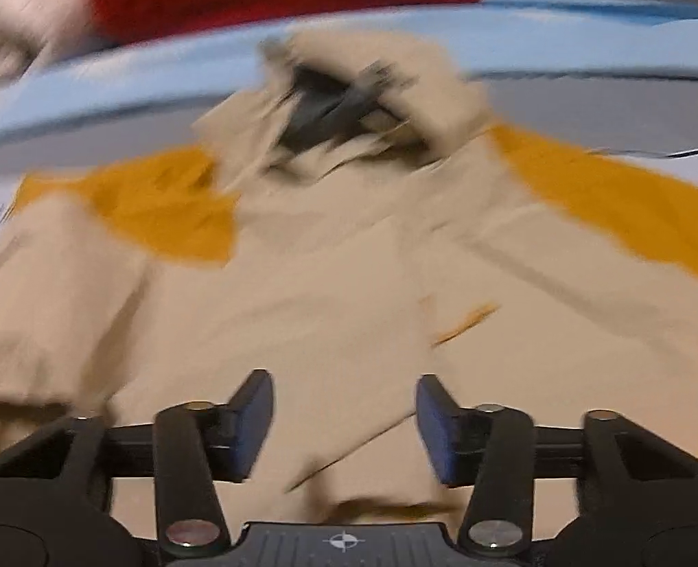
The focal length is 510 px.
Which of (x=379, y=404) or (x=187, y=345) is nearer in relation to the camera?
(x=379, y=404)

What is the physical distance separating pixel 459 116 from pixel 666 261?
187 mm

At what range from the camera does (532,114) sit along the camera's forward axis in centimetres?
48.3

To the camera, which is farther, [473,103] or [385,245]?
[473,103]

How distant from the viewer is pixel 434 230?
0.354 m

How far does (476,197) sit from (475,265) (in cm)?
5.8

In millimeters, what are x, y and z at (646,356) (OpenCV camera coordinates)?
(176, 45, 267)

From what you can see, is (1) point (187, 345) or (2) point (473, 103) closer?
(1) point (187, 345)

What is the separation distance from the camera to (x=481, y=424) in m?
0.097

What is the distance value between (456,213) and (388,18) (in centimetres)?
39.7

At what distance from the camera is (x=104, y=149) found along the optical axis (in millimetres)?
539

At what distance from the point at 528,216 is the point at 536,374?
12.9 centimetres

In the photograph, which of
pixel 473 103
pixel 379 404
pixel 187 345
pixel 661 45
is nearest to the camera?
pixel 379 404

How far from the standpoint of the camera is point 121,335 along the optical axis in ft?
1.008

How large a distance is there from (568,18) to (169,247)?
2.015ft

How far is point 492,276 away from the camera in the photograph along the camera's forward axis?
1.068 ft

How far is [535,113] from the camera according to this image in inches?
19.09

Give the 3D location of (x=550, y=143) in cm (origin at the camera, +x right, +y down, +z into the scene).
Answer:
(17.3, -11.9, 40.8)

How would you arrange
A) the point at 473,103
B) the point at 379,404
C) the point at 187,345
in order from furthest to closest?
the point at 473,103
the point at 187,345
the point at 379,404

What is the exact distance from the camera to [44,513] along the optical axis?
0.055 m

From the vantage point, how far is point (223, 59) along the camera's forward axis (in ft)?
2.013

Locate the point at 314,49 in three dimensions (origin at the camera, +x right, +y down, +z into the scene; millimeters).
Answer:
(-35, -236, 484)
